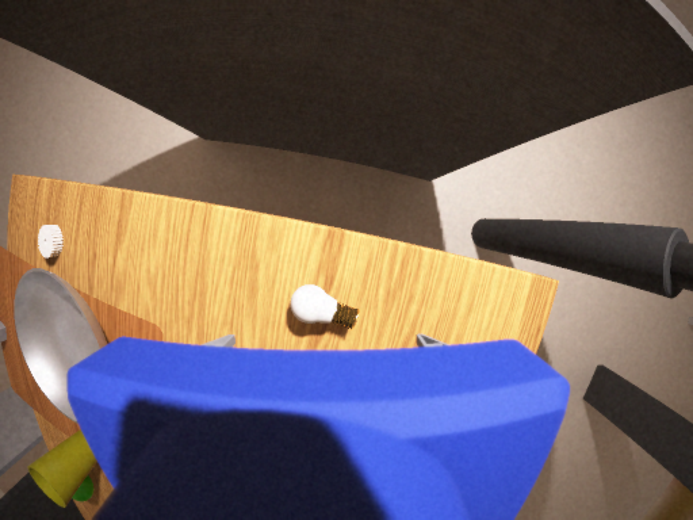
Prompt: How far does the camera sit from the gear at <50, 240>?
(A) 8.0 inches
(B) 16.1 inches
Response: (A)

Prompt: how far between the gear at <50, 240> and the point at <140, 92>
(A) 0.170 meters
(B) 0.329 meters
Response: (B)

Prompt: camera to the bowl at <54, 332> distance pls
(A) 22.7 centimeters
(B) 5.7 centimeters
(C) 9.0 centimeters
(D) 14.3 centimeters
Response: (A)

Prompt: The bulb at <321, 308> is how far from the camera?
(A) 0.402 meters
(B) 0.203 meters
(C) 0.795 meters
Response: (B)

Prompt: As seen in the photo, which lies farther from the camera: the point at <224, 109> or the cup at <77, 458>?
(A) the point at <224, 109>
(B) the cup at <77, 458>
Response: (A)

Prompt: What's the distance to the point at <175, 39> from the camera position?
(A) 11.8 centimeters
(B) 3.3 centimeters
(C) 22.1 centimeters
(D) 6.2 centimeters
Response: (C)

